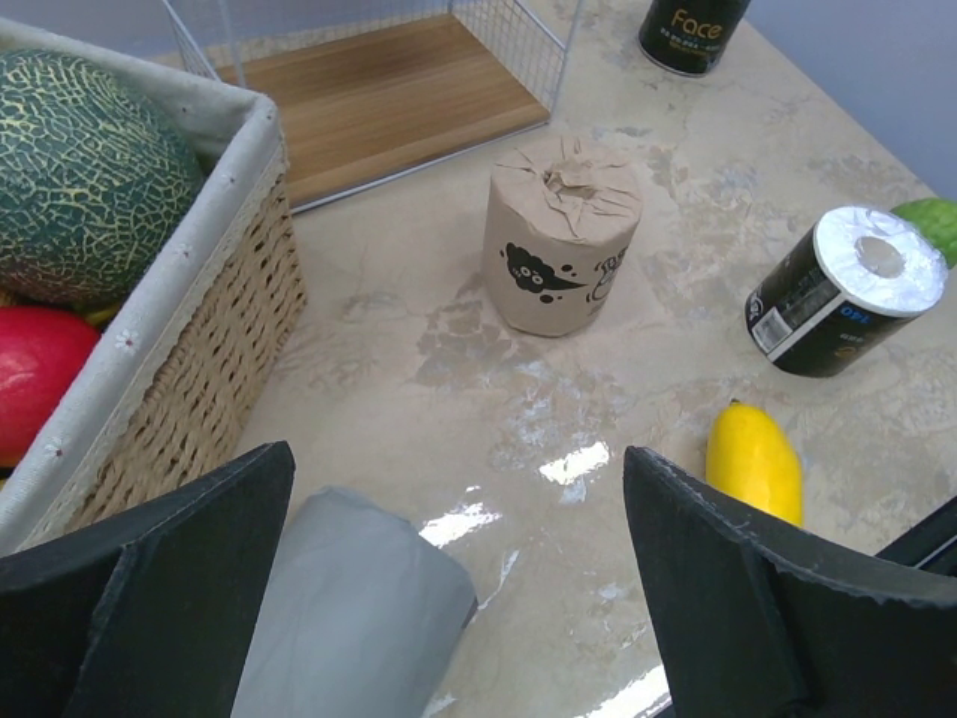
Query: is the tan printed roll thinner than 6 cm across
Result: No
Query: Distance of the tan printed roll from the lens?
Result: About 37.4 cm
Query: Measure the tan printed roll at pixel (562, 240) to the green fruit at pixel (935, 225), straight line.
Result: About 38.3 cm
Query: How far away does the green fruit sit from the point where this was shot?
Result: About 51.6 cm
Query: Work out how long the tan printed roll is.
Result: About 15.2 cm
